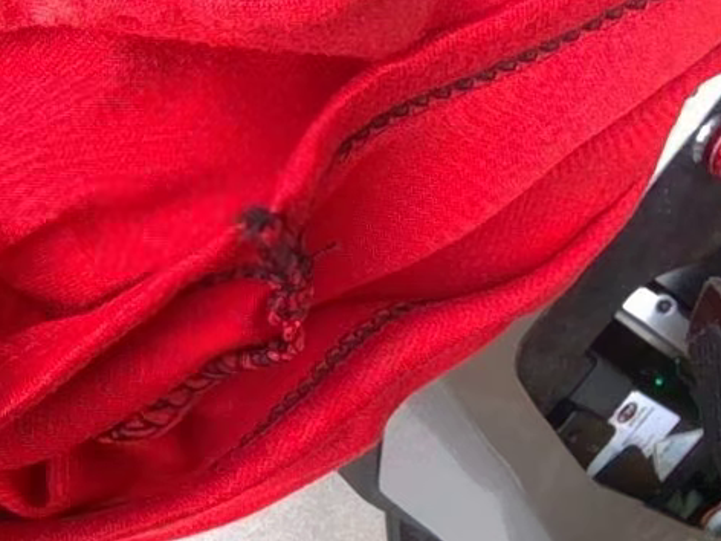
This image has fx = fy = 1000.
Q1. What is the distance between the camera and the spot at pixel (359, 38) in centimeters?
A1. 10.1 centimeters.

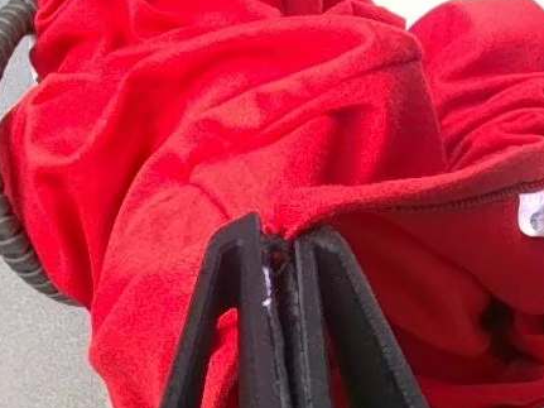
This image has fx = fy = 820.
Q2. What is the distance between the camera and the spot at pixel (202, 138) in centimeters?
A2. 20.9 centimeters.

